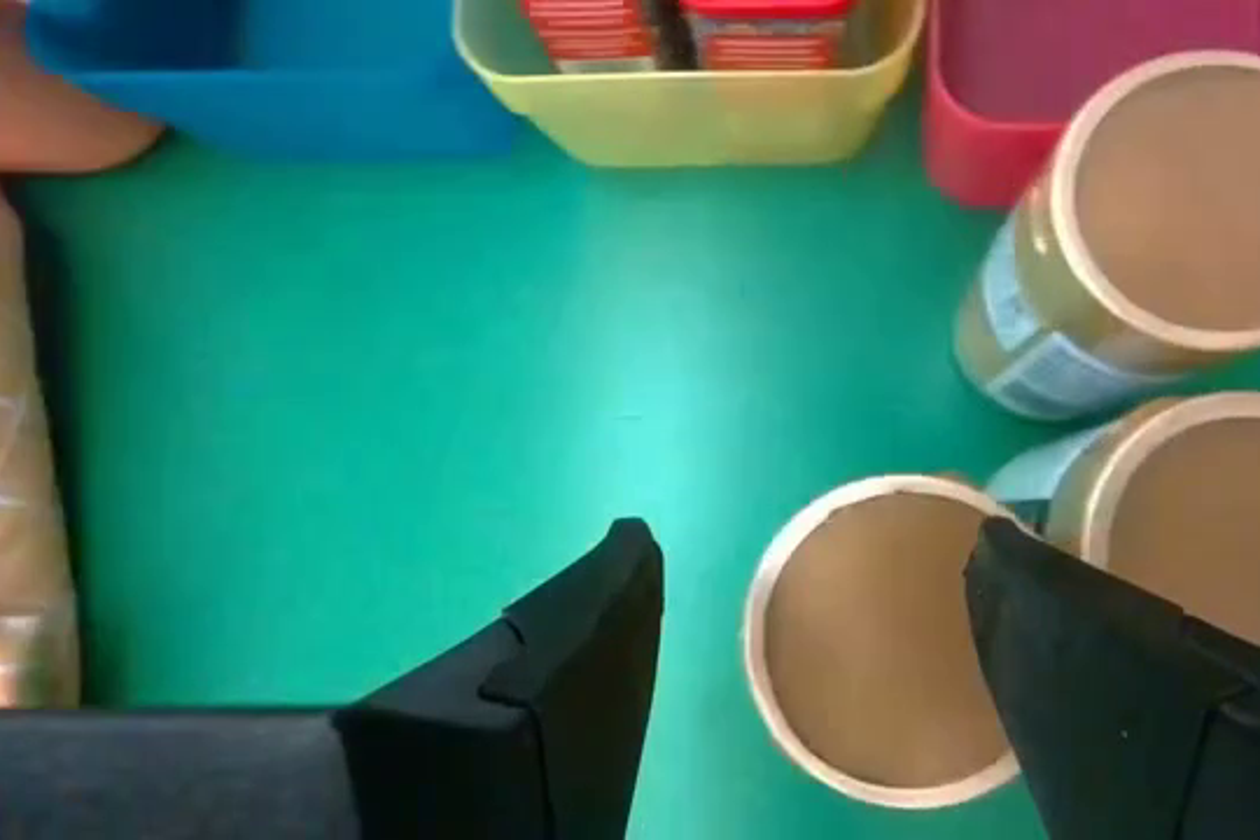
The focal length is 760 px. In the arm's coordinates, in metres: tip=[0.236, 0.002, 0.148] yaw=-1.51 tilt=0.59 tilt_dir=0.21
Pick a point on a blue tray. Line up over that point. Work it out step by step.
Blue tray: pixel (281, 78)
Where the gripper would land: (814, 570)
Error right in the image ≈ -0.148 m
Error up in the image ≈ 0.139 m
Image right, in the arm's axes = (cos(yaw), sin(yaw)) = (cos(-1.51), sin(-1.51)) = (0.061, -0.998)
Image up, in the arm's axes = (-sin(yaw), cos(yaw)) = (0.998, 0.061)
Move = error right * image right + error up * image up = -0.148 * (0.061, -0.998) + 0.139 * (0.998, 0.061) = (0.130, 0.156) m
Goal = tip + move = (0.236, 0.002) + (0.130, 0.156) = (0.366, 0.158) m
Length of the move = sqrt(0.130^2 + 0.156^2) = 0.203 m
Lined up to begin with (within 0.02 m)? 0.203 >= 0.02, so no
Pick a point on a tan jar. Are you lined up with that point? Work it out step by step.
Tan jar: pixel (1226, 498)
Where the gripper would land: (814, 570)
Error right in the image ≈ 0.075 m
Error up in the image ≈ 0.012 m
Image right, in the arm's axes = (cos(yaw), sin(yaw)) = (cos(-1.51), sin(-1.51)) = (0.061, -0.998)
Image up, in the arm's axes = (-sin(yaw), cos(yaw)) = (0.998, 0.061)
Move = error right * image right + error up * image up = 0.075 * (0.061, -0.998) + 0.012 * (0.998, 0.061) = (0.017, -0.074) m
Goal = tip + move = (0.236, 0.002) + (0.017, -0.074) = (0.253, -0.072) m
Length of the move = sqrt(0.017^2 + (-0.074)^2) = 0.076 m
Lined up (within 0.02 m)? 0.076 >= 0.02, so no
